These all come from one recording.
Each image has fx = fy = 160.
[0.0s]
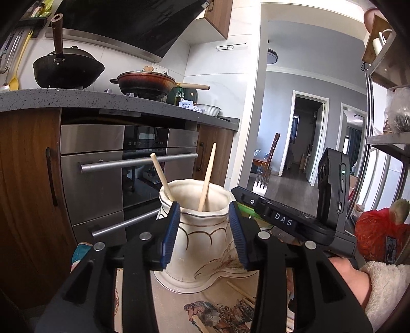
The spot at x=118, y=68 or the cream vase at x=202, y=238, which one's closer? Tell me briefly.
The cream vase at x=202, y=238.
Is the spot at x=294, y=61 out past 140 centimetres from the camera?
yes
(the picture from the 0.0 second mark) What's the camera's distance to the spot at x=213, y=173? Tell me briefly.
101 centimetres from the camera.
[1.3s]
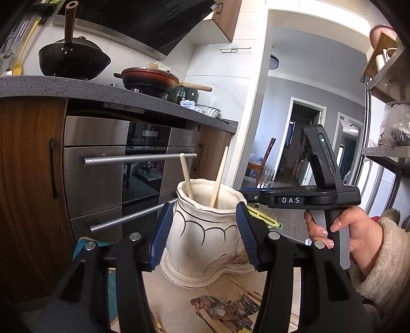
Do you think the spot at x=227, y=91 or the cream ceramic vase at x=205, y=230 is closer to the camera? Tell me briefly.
The cream ceramic vase at x=205, y=230, it seems.
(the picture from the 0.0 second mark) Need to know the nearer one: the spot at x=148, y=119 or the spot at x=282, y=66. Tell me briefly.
The spot at x=148, y=119 is closer to the camera.
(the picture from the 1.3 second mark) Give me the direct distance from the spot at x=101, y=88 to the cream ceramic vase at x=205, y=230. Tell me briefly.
About 38 centimetres apart.
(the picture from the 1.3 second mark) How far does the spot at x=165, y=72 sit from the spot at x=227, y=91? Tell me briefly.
Roughly 61 centimetres.
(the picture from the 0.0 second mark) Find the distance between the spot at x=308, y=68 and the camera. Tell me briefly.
About 246 centimetres.
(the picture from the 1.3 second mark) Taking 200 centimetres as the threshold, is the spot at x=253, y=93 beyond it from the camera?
no
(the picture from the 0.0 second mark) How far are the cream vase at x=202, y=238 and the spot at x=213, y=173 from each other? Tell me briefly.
About 87 centimetres apart.
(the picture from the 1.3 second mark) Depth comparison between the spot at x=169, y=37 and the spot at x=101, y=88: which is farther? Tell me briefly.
The spot at x=169, y=37 is deeper.
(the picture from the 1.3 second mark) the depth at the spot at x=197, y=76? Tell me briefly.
Estimated at 123 centimetres.
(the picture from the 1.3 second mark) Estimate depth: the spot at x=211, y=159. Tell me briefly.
Depth: 98 centimetres.
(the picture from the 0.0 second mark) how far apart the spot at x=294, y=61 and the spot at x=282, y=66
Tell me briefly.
roughly 41 centimetres
